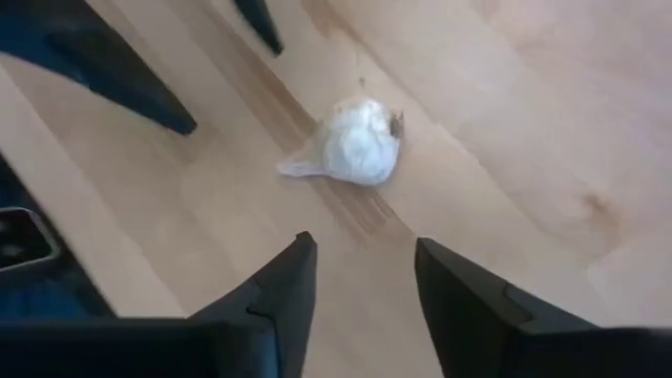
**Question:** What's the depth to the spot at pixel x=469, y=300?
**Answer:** Maybe 7.1cm.

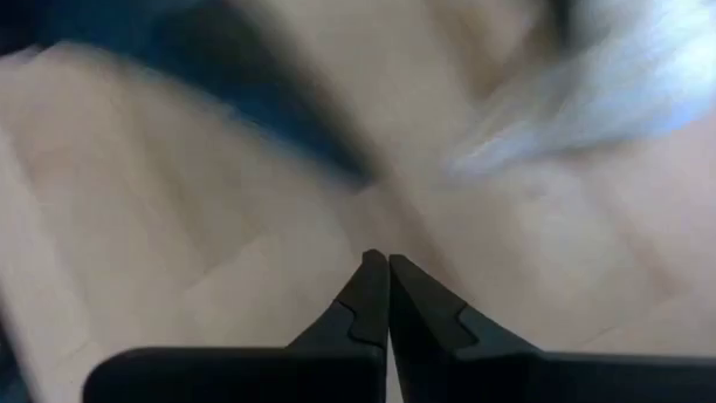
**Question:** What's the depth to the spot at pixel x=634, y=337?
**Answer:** Maybe 10.3cm.

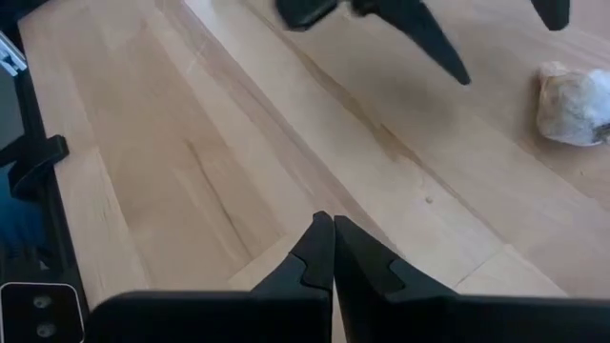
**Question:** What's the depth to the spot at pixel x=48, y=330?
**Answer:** Maybe 17.3cm.

